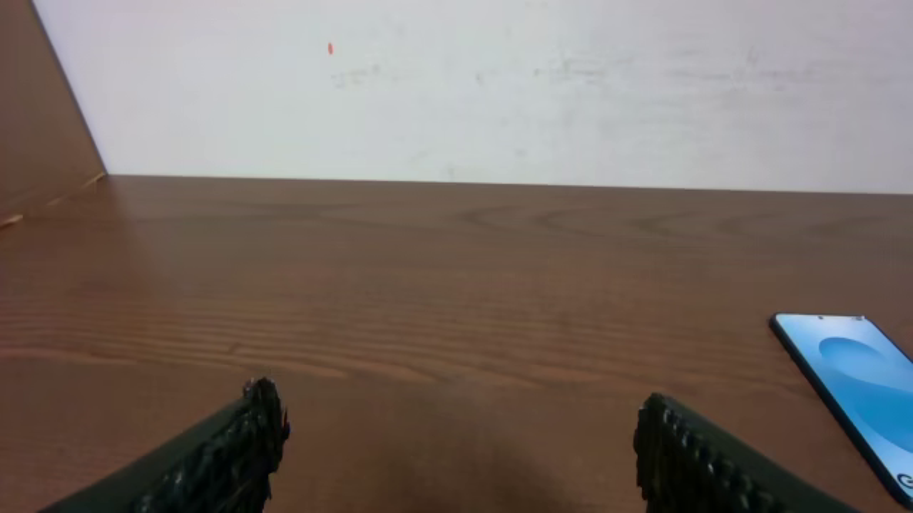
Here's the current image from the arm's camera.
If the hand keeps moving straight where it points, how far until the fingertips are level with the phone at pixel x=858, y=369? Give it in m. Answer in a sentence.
The remaining forward travel before the fingers are even with the phone at pixel x=858, y=369 is 0.180 metres.
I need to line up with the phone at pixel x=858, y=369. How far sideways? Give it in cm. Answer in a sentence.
I need to move sideways to line up with the phone at pixel x=858, y=369, and the move is 27.6 centimetres right.
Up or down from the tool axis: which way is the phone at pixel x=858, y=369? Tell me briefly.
It's down in the gripper's frame.
